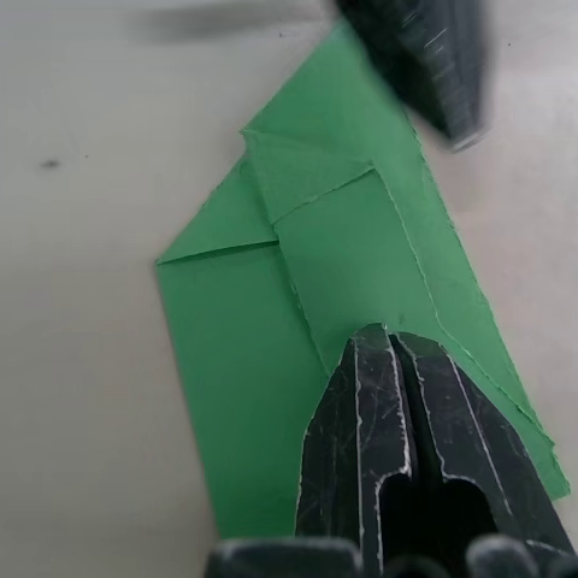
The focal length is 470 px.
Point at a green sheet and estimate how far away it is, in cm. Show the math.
Pixel: (325, 237)
Opposite edges: (184, 381), (465, 255)
Apparent span = √((465 - 184)² + (381 - 255)²) = 308 px
Real span ≈ 7.2 cm
Depth = focal length × real span / apparent span = 470 × 7.2 / 308 = 11.0 cm
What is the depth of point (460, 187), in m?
0.125
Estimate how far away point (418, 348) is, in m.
0.087
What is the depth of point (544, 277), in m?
0.118
